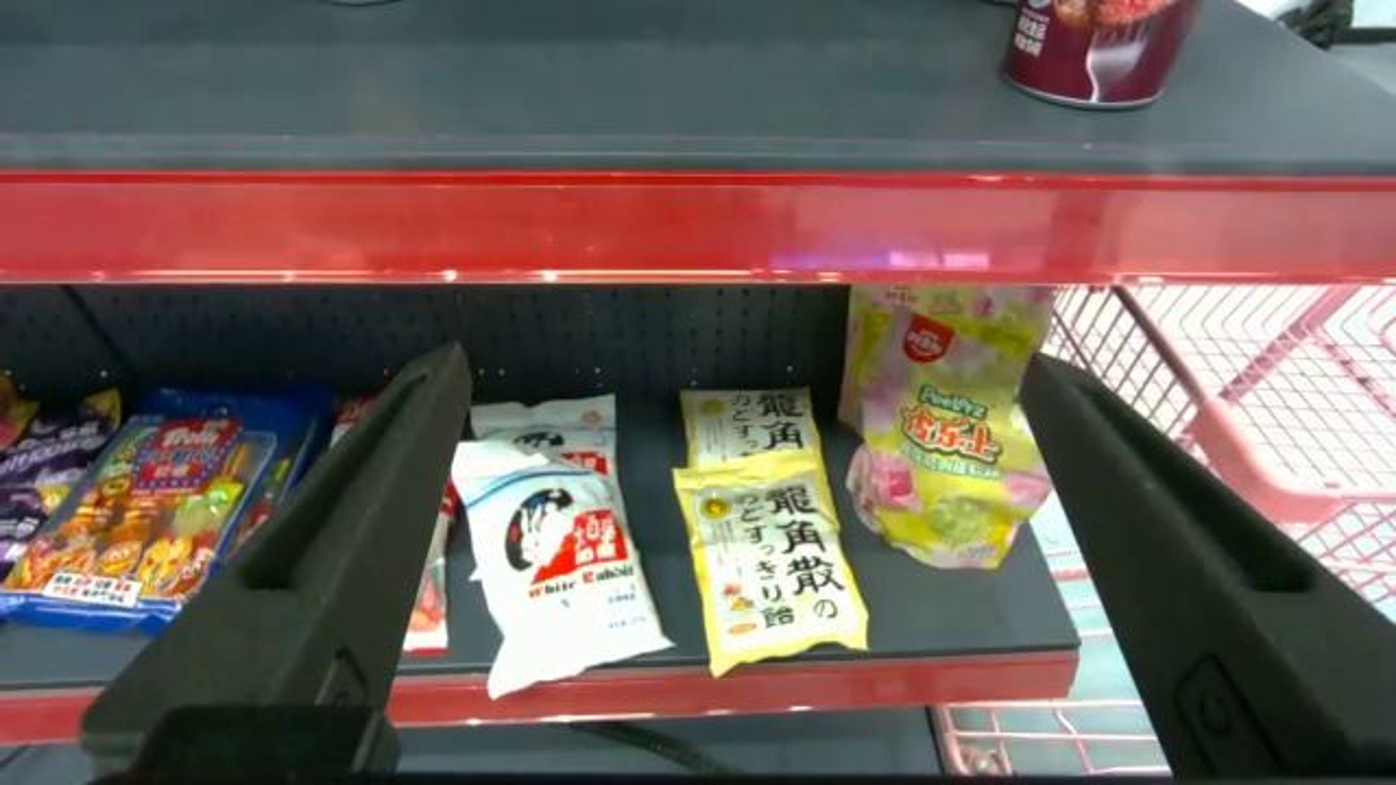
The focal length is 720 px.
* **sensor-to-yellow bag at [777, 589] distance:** 54 cm
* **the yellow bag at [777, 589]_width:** 11 cm
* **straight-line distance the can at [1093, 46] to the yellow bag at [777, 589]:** 40 cm
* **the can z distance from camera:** 27 cm
